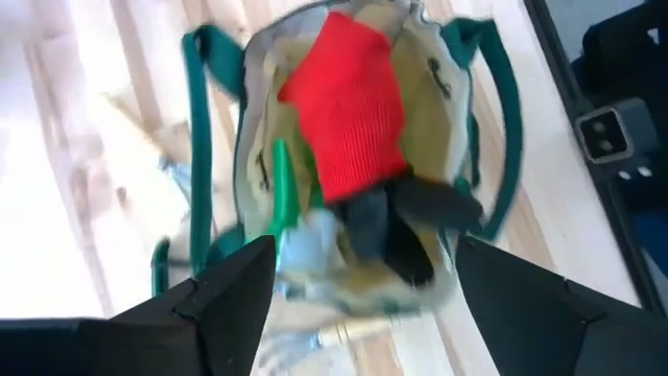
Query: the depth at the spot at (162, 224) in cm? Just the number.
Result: 33.3
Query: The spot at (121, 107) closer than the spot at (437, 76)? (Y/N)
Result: N
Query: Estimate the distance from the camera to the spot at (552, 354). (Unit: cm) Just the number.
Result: 6.6
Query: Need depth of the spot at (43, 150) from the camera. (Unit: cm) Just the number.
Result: 34.2
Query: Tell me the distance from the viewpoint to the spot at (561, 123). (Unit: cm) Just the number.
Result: 33.0
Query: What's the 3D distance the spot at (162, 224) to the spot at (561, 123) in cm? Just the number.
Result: 40.6
